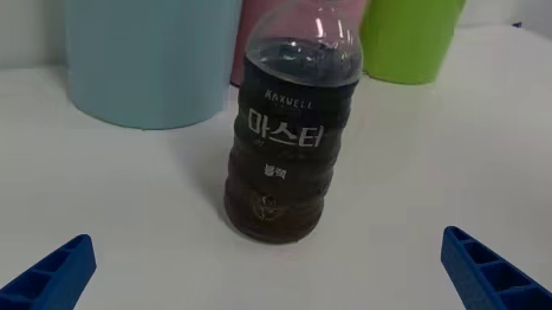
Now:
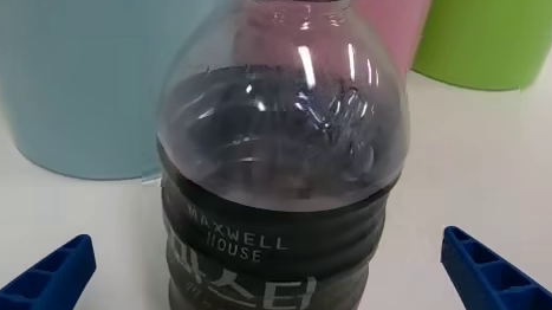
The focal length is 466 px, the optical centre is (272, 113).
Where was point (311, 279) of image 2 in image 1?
[321, 127]
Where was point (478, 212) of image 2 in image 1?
[396, 151]
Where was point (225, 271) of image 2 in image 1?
[281, 123]
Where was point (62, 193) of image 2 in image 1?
[122, 136]
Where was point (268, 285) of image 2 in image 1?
[303, 129]
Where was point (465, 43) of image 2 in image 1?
[386, 49]
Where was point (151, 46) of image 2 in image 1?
[194, 35]
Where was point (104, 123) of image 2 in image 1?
[157, 87]
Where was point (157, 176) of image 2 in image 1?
[185, 128]
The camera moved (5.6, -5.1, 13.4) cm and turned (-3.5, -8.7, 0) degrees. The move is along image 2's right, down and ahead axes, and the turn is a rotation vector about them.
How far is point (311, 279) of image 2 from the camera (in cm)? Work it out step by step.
Match in image 1: (321, 127)
Lens distortion: small
With the camera's turn undone = (321, 127) rotated by (3.5, 8.7, 0) degrees = (394, 98)
Shift in y = 98 - 279 = -181 px
Pixels from centre = 98 - 113 = -15 px
Depth = (focal length * move down - pixels from centre * move ahead) / shift = (466 * (-5.1) - (-15) * 13.4) / (-181) = (-2376.6 - (-201)) / (-181) = -2175.6 / (-181) = 12.0 cm
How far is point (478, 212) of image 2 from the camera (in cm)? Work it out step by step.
Match in image 1: (396, 151)
Lens distortion: small
With the camera's turn undone = (396, 151) rotated by (3.5, 8.7, 0) degrees = (475, 124)
Shift in y = 124 - 212 = -88 px
Pixels from centre = 124 - 113 = 11 px
Depth = (focal length * move down - pixels from centre * move ahead) / shift = (466 * (-5.1) - 11 * 13.4) / (-88) = (-2376.6 - 147.4) / (-88) = -2524 / (-88) = 28.7 cm
